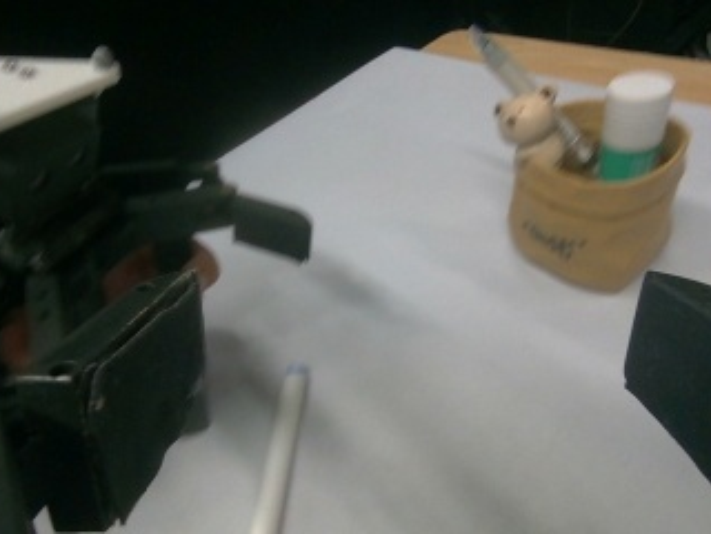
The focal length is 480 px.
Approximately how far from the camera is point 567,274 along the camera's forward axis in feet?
0.86

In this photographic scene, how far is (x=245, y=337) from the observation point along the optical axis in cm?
31.7

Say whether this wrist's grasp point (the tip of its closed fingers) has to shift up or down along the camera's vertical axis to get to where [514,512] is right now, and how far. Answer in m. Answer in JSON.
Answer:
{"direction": "down", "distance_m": 0.097}

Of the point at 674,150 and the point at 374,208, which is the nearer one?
the point at 674,150

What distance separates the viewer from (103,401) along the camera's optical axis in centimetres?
6.2

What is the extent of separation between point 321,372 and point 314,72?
799mm

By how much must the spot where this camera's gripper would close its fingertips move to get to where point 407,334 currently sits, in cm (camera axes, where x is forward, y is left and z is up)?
(16.8, -1.9, -3.3)

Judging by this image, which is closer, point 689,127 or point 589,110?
point 589,110

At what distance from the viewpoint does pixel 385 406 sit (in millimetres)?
253

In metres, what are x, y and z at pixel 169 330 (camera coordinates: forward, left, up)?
(0.076, 0.029, -0.010)

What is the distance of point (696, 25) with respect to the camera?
1.43 meters

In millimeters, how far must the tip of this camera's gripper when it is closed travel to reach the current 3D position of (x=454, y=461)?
143

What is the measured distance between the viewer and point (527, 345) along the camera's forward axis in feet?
0.83

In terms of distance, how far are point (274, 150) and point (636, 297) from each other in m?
0.35

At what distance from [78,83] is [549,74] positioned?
16.87 inches

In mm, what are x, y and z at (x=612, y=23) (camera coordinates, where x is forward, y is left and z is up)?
(1308, -709, 672)

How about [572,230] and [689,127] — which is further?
[689,127]

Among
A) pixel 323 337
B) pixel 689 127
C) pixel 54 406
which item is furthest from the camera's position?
pixel 689 127

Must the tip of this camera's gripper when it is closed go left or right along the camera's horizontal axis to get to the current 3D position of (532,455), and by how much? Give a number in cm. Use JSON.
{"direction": "right", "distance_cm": 6.8}

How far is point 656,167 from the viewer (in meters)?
0.22

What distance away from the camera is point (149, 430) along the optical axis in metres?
0.07

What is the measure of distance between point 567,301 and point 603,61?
0.32m

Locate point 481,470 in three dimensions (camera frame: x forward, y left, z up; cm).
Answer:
(21.6, -5.7, -9.2)

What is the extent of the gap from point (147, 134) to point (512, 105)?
0.62 metres

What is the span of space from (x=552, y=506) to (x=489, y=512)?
2.6cm

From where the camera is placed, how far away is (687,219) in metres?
0.28

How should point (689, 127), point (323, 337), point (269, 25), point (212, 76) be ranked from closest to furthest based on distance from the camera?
point (323, 337)
point (689, 127)
point (212, 76)
point (269, 25)
